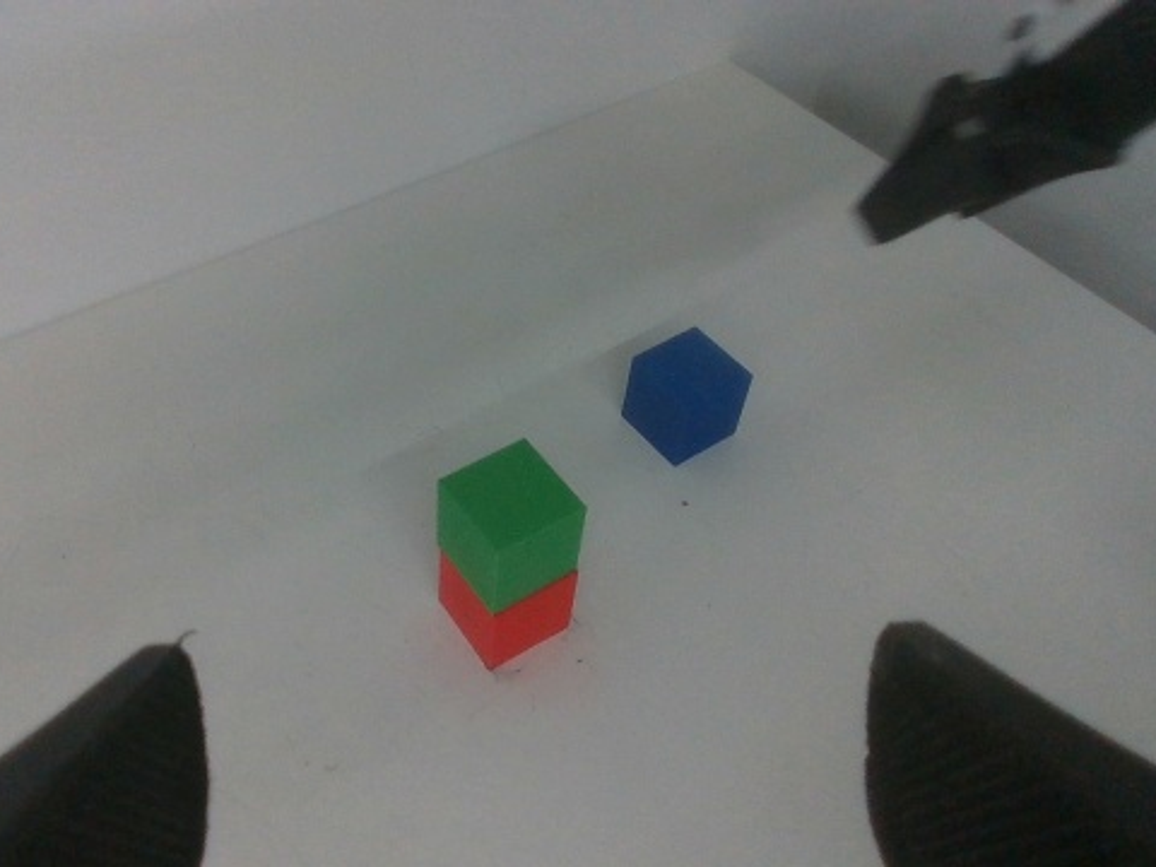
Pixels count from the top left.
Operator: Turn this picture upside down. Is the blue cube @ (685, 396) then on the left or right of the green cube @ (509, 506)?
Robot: Left.
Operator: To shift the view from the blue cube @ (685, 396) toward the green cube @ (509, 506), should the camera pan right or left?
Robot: Left.
